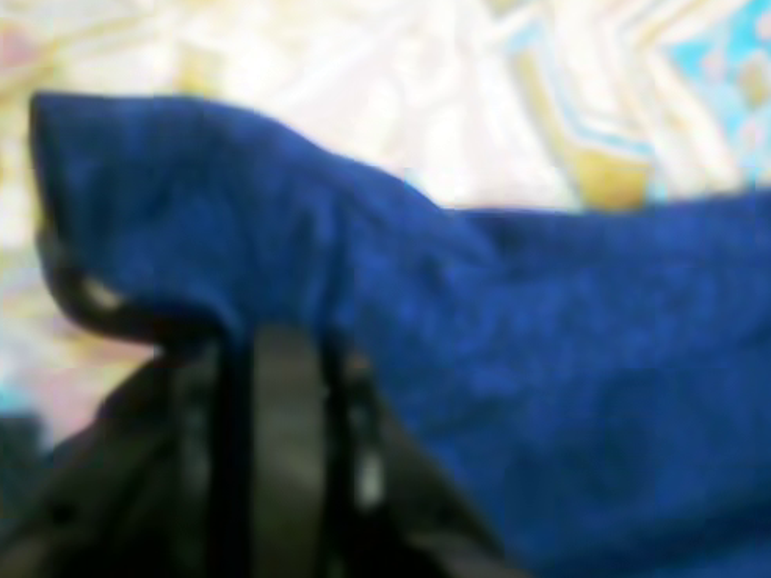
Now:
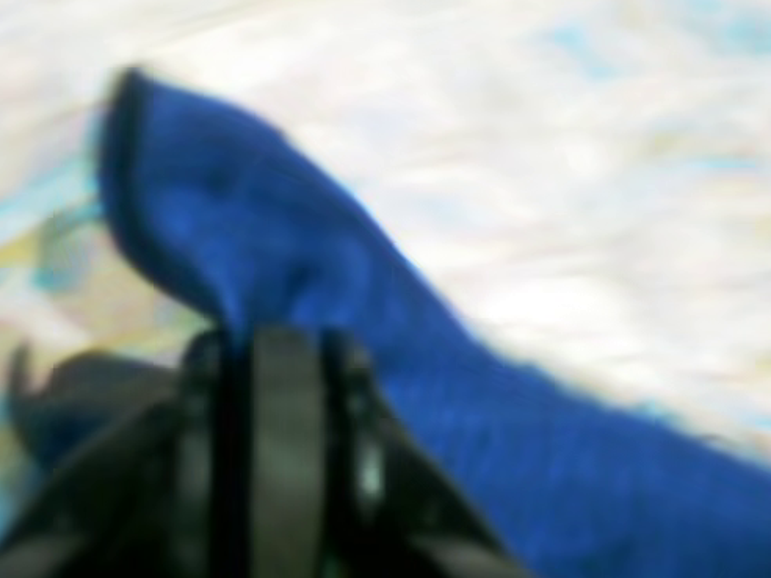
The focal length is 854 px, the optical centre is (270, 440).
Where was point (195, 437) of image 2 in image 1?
on the gripper
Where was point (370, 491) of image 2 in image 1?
on the gripper
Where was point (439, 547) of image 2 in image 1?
on the gripper
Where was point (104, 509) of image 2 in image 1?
on the gripper
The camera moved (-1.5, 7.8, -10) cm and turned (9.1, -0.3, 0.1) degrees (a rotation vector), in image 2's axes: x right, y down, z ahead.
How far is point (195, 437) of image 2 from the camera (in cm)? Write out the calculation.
In image 1: it moves with the camera, so can't triangulate
Depth by eye ≈ 9.8 cm
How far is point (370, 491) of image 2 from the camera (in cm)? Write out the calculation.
In image 1: it moves with the camera, so can't triangulate
Depth by eye ≈ 9.2 cm
